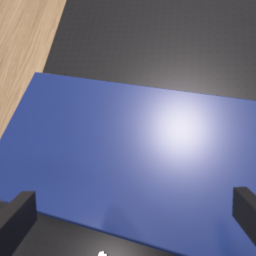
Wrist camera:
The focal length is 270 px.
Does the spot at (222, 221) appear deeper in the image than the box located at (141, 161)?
Nope
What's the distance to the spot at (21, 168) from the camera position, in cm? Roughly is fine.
22 cm
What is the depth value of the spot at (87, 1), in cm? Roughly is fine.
45 cm
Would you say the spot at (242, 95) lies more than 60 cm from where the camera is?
Nope
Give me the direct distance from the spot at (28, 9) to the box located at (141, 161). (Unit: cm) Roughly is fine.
176 cm
